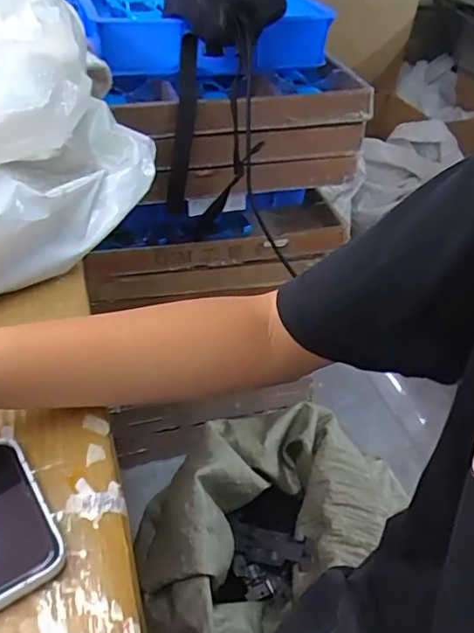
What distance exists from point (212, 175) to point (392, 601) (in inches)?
23.39

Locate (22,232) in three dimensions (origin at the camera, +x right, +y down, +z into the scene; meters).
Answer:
(-0.140, -0.055, 0.347)

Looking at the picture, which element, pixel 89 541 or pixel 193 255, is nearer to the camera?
pixel 89 541

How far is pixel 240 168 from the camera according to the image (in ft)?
2.49

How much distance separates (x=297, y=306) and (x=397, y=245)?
0.231 feet

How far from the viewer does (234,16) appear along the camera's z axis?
27.40 inches

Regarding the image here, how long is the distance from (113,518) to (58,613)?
0.156 feet

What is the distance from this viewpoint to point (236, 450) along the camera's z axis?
0.82m

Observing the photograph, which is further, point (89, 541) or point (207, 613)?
point (207, 613)

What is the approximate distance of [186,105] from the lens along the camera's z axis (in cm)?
72.3

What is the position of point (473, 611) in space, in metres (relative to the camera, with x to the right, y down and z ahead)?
(0.130, 0.162, 0.308)

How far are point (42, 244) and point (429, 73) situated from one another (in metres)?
2.09

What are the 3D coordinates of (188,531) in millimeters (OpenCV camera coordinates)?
(-63, 274, 702)

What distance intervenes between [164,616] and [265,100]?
2.253 feet

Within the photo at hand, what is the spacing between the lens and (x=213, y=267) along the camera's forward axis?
89.4 cm

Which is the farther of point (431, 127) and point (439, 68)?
point (439, 68)

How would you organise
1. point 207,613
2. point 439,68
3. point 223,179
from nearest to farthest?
1. point 207,613
2. point 223,179
3. point 439,68

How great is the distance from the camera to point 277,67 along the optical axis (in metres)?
0.80

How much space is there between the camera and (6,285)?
36.2cm

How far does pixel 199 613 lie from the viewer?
63.8cm

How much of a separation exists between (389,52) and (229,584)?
175.0 cm

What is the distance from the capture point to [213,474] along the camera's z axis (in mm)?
768

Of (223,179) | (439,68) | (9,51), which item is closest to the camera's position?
(9,51)
